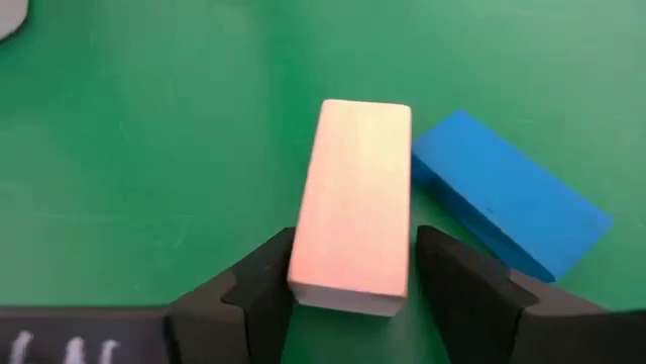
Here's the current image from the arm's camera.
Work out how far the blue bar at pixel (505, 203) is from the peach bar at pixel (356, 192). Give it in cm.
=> Just about 4.9 cm.
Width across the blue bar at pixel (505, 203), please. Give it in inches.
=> Something like 1.2 in.
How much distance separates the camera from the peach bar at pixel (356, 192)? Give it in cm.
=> Around 8.9 cm.
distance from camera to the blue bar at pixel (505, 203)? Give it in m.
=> The camera is 0.100 m from the blue bar at pixel (505, 203).
